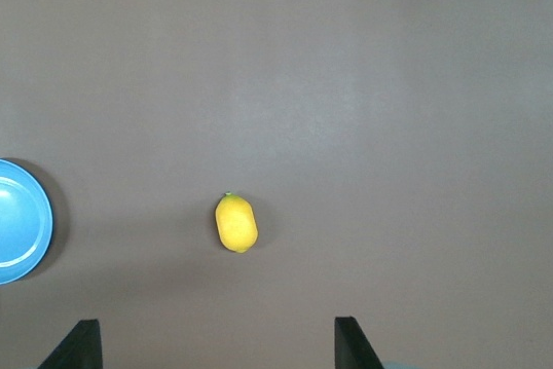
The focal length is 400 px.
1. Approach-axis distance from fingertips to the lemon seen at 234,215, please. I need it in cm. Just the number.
41.3
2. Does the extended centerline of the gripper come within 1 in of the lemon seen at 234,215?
no
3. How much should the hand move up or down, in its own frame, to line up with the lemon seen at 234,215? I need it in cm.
down: 4.2
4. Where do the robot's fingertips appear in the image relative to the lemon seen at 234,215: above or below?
below
